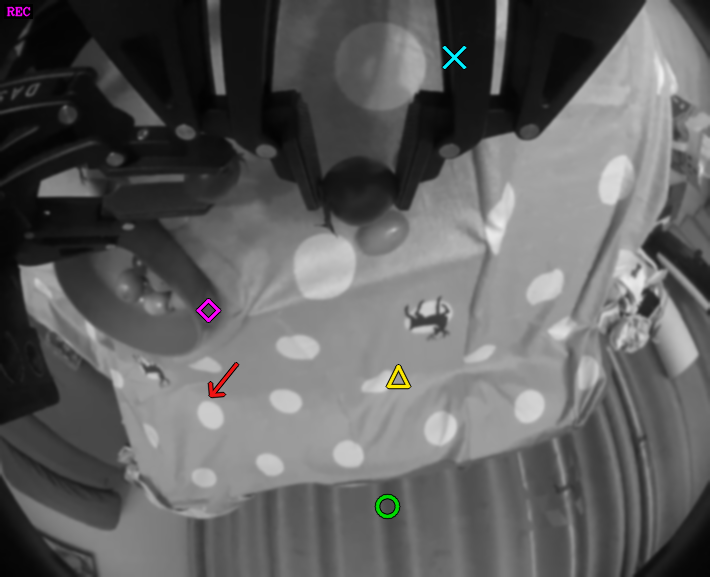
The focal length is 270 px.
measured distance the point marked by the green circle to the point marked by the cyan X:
109.4 cm
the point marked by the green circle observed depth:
70.2 cm
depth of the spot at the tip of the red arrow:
50.9 cm
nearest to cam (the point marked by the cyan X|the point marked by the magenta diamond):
the point marked by the cyan X
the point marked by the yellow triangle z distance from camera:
49.2 cm
